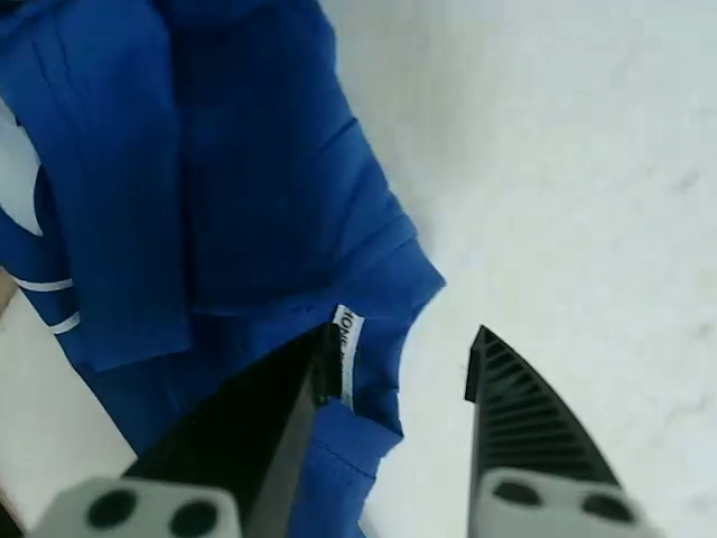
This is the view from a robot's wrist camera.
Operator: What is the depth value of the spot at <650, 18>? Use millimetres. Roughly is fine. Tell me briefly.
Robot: Approximately 166 millimeters.
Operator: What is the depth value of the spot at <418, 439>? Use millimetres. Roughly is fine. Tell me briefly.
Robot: Approximately 187 millimeters.
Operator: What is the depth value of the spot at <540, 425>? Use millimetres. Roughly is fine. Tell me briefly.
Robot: Approximately 93 millimeters.
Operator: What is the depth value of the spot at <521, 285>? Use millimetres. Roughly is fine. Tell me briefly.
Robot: Approximately 179 millimeters.
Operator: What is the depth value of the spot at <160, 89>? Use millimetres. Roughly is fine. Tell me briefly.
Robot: Approximately 148 millimeters.
